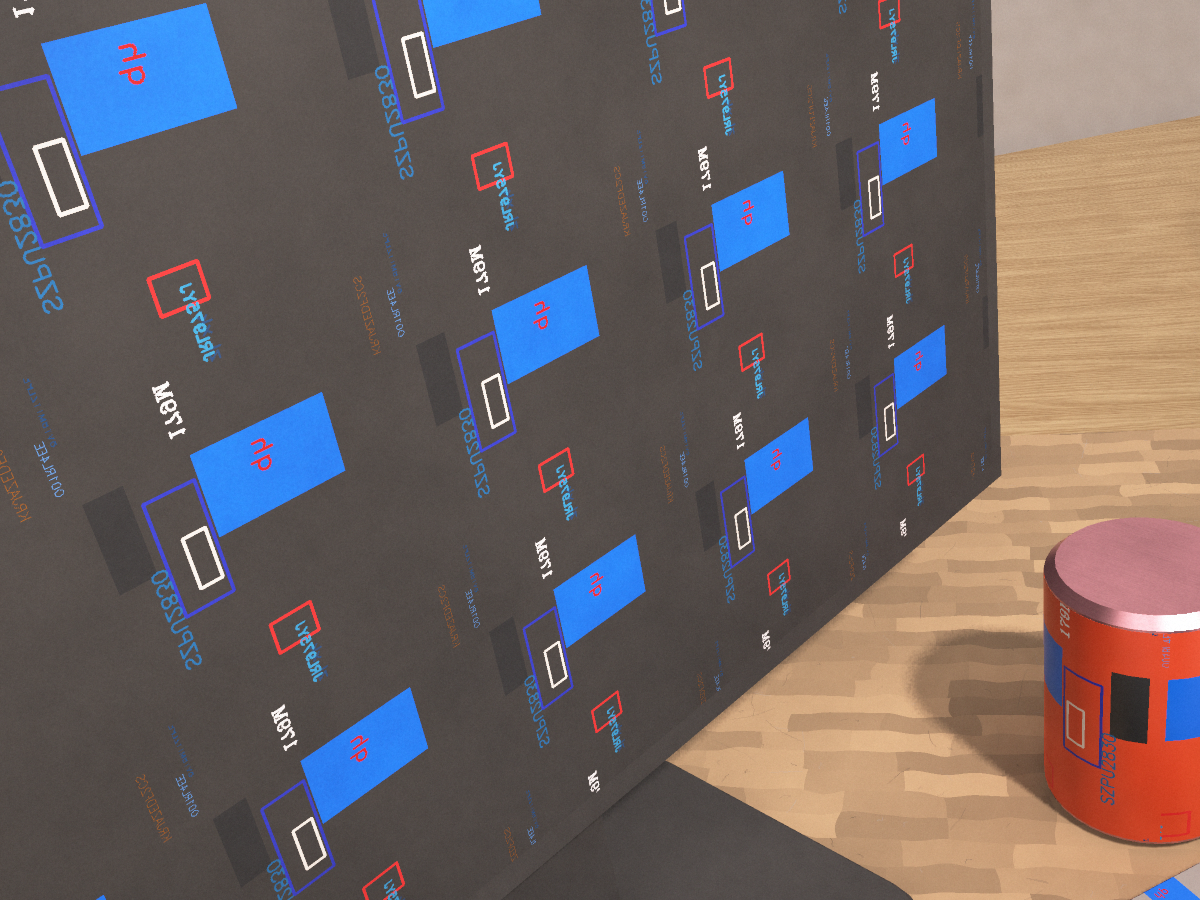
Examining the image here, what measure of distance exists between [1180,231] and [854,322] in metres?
2.633

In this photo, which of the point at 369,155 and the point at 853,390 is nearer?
the point at 369,155

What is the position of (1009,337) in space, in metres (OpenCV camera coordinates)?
(0.808, -0.222, 2.424)

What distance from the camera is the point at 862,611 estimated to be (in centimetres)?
64.8

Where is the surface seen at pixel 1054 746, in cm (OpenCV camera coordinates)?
(18.3, 11.9, 49.5)

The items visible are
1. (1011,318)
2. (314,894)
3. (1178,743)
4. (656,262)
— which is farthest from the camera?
(1011,318)

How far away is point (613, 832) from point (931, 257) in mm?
274

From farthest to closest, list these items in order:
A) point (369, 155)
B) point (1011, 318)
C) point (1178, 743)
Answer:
point (1011, 318) > point (1178, 743) > point (369, 155)

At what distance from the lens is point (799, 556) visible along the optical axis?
479mm

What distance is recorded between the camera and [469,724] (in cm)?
37.4

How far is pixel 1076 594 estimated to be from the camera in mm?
453

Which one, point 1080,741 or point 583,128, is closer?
point 583,128

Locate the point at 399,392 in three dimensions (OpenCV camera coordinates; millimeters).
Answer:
(-54, -15, 328)

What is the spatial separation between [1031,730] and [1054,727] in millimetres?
62

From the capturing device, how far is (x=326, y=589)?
326mm

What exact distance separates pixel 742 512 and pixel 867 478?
0.261 feet

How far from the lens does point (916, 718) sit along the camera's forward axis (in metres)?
0.569

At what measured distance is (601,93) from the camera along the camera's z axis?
355 mm

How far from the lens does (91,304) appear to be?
10.48 inches

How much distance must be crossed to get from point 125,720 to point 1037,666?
437 mm

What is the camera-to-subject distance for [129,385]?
0.276 meters

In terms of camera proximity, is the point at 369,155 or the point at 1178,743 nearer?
the point at 369,155

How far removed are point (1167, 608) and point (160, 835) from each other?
34.0 centimetres
